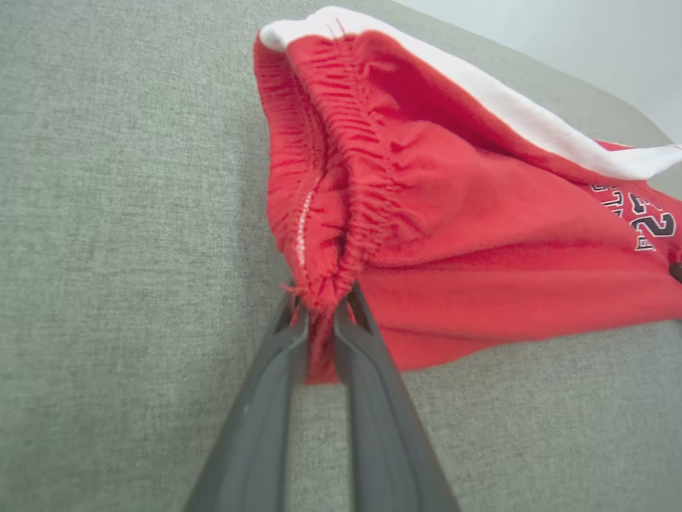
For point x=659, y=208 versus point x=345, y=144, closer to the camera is point x=345, y=144.
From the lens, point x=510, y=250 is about 6.3 in away.
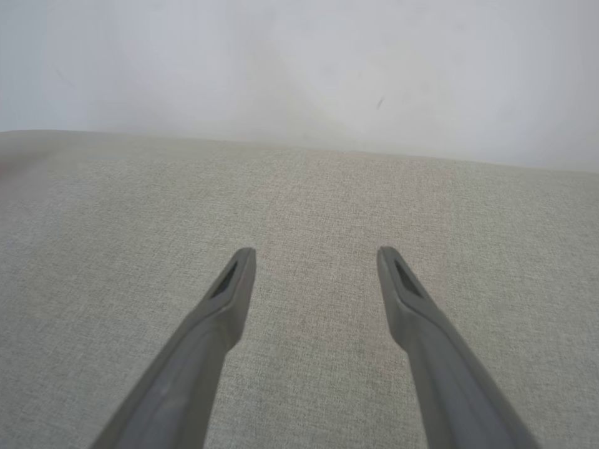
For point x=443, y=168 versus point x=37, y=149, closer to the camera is point x=443, y=168.
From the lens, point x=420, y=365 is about 2.8 in away.
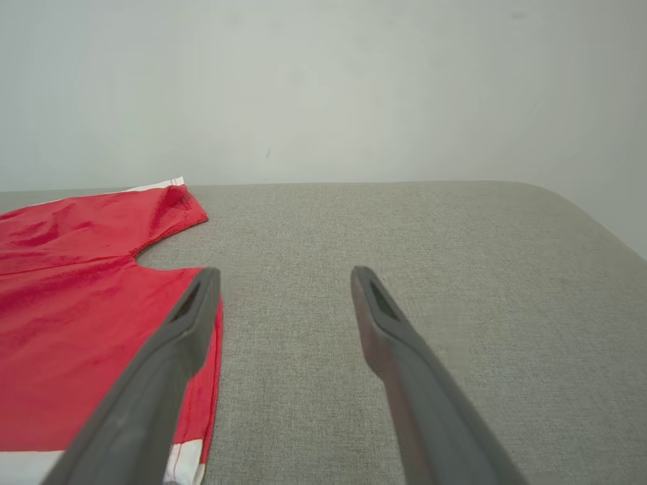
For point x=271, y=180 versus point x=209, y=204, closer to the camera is point x=209, y=204.
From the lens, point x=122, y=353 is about 8.4 in away.
